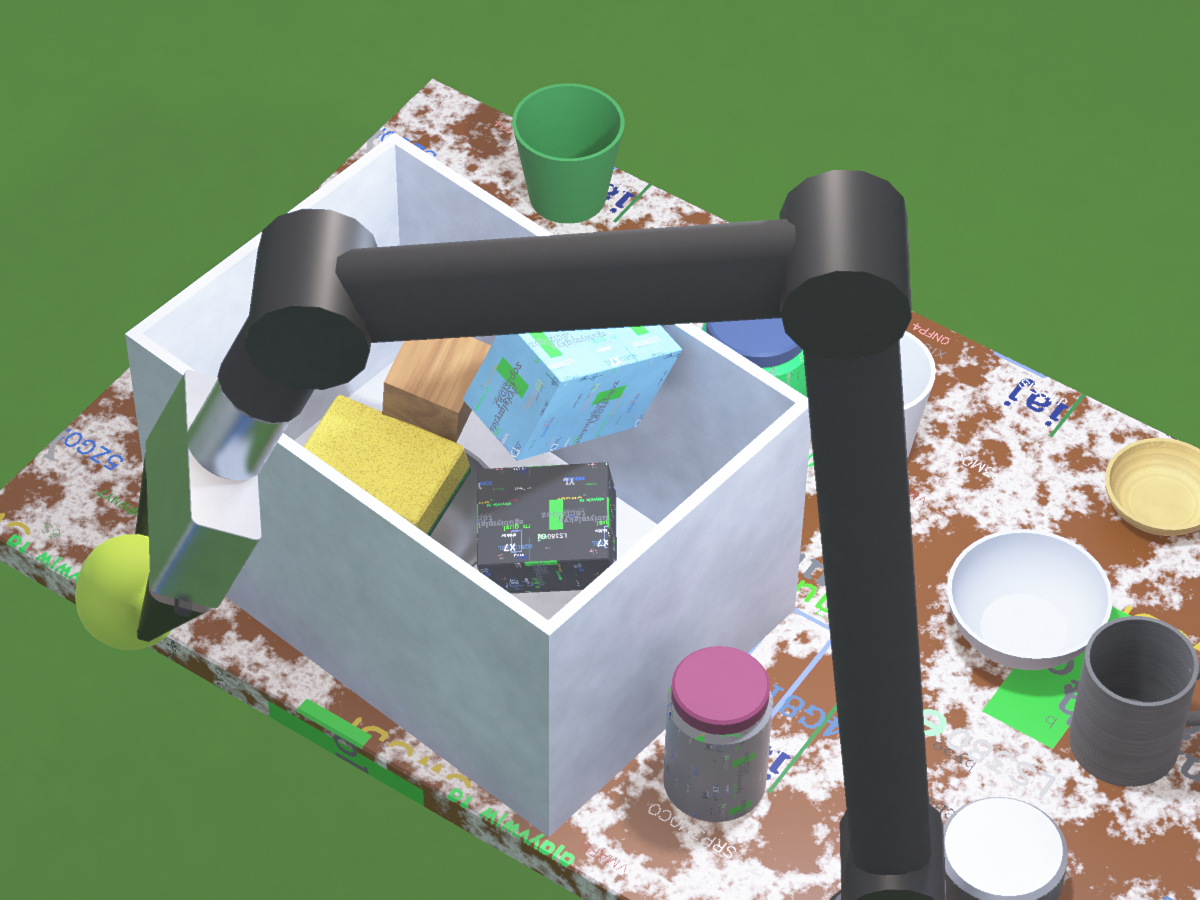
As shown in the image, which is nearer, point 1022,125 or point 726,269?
point 726,269

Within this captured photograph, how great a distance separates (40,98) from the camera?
3.77 metres

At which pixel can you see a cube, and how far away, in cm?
[433,383], 236.4 cm

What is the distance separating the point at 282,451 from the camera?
7.279 ft

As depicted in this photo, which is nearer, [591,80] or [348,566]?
[348,566]

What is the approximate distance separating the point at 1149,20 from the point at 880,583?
2119mm

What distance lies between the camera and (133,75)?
379.7cm

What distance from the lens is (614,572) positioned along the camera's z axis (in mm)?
2148

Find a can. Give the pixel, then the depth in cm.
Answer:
[1003, 852], 223.6 cm

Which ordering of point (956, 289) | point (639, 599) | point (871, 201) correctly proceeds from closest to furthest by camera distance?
point (871, 201), point (639, 599), point (956, 289)

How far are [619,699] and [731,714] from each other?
85mm

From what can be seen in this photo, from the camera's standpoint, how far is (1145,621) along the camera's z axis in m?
2.29

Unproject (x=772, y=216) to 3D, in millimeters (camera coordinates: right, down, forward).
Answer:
(185, -251, 3664)

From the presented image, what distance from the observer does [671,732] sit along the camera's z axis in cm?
224.1

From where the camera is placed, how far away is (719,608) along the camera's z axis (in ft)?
7.56

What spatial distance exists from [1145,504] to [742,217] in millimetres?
1248

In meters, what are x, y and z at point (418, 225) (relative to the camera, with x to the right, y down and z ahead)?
(-0.130, -0.161, 2.441)

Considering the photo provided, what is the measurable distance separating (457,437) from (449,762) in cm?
23.6

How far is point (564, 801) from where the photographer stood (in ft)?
7.45
